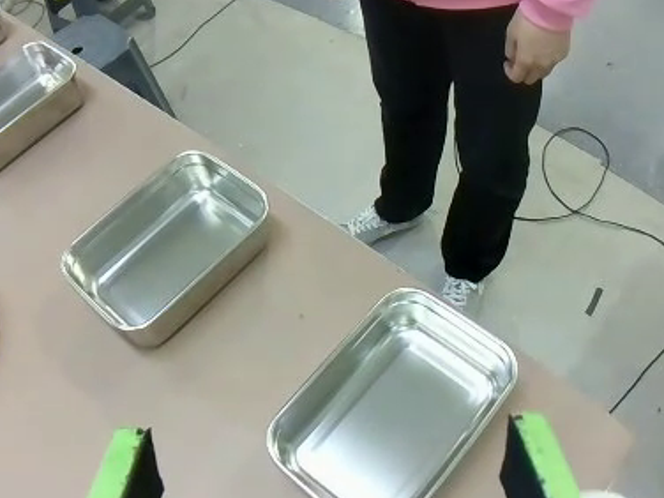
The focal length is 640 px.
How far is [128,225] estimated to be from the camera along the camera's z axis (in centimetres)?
60.7

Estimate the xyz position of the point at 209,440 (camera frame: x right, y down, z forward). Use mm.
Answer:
(-102, 161, 512)

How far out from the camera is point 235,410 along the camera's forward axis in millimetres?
526

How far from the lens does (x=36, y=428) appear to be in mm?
523

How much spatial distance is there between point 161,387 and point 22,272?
21.6 cm

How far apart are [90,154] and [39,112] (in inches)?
3.38

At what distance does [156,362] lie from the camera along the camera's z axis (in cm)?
55.5

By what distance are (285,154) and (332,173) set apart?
168 mm

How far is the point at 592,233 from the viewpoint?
165.5cm

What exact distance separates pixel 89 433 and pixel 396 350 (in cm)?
28.1

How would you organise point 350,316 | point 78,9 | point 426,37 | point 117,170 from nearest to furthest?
point 350,316 < point 117,170 < point 426,37 < point 78,9

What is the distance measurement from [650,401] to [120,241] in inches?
51.67

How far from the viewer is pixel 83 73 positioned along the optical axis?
2.593 feet

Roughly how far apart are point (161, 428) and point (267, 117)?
1.605 meters

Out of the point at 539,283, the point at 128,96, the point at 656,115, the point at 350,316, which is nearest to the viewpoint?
the point at 350,316

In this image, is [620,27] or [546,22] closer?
[546,22]

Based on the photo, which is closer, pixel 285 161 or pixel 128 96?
pixel 128 96

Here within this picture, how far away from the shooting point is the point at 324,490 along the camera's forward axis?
47.9cm

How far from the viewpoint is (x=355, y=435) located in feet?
1.663

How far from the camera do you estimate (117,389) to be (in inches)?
21.31

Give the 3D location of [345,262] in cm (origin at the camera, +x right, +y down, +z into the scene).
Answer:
(1.3, 1.2, 60.0)

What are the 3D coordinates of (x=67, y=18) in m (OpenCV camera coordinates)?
(-1.069, -0.951, 2.338)

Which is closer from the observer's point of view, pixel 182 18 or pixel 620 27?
pixel 620 27
